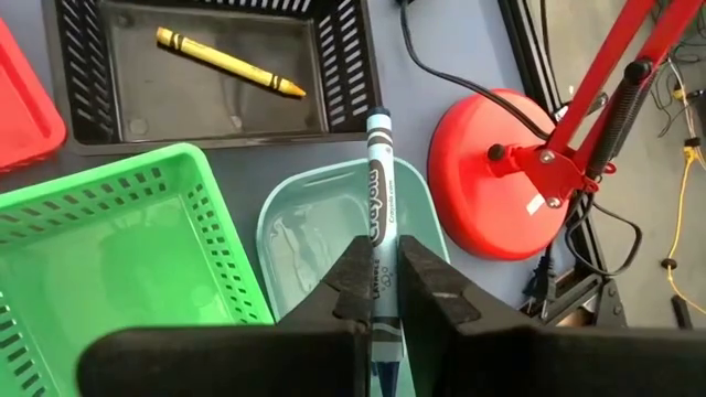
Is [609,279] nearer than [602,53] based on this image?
No

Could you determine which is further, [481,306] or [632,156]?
[632,156]

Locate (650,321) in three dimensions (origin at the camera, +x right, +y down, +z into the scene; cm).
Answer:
(155.9, 65.2, 185.3)

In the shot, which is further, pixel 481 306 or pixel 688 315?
pixel 688 315

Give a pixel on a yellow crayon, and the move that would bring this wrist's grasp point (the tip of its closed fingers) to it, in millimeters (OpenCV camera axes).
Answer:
(230, 61), offset (-84, -101, 109)

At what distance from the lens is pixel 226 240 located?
0.550ft

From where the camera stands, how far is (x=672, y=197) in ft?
6.742

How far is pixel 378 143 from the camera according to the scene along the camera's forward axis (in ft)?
0.367

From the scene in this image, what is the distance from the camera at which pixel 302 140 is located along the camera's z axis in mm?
188

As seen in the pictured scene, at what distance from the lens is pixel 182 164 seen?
0.564 feet

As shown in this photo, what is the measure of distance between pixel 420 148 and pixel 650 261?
2258 mm

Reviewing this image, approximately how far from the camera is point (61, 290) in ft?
0.590

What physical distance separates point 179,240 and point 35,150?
0.277 ft

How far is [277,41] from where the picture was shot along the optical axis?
0.241m

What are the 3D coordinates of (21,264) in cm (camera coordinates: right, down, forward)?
(-16.1, 3.3, 17.4)

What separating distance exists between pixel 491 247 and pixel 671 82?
2879 millimetres

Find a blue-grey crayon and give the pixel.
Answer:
(380,189)

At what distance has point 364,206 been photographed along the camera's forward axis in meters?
0.257

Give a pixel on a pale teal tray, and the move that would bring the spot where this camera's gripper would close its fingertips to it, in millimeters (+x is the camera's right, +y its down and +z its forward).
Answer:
[320, 238], offset (-31, 10, 133)

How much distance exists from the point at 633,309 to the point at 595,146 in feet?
6.968

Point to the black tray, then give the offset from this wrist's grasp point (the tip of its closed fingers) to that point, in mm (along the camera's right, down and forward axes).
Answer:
[353,76], offset (-9, -94, 117)
